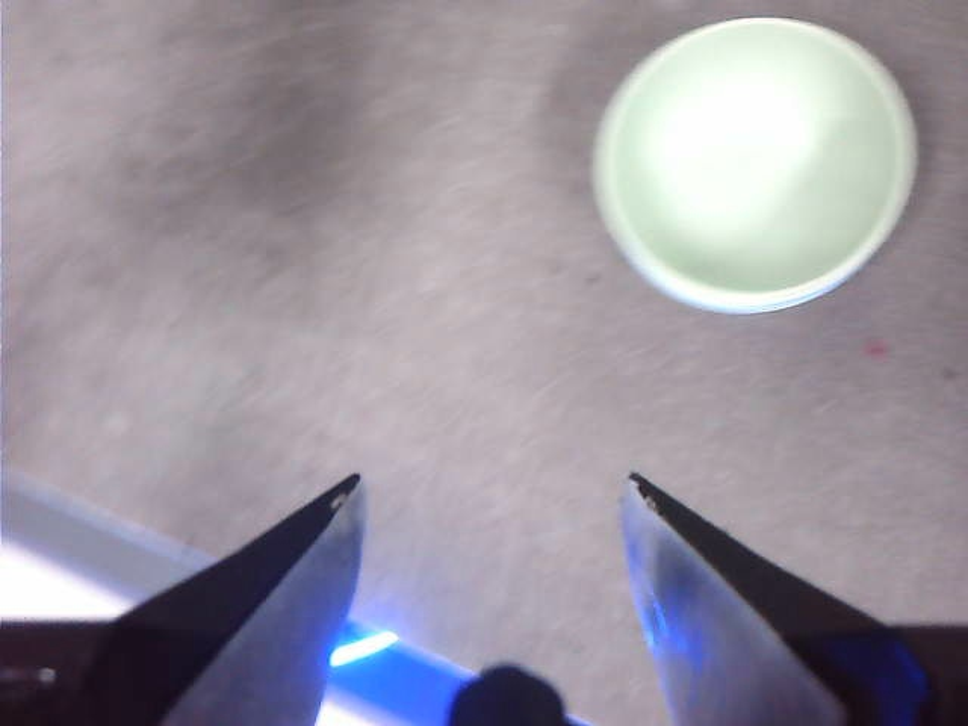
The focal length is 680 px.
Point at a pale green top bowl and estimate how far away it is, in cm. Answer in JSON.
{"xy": [758, 147], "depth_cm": 37.9}
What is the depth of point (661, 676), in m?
0.067
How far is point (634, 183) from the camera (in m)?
0.358
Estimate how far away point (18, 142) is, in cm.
55.0
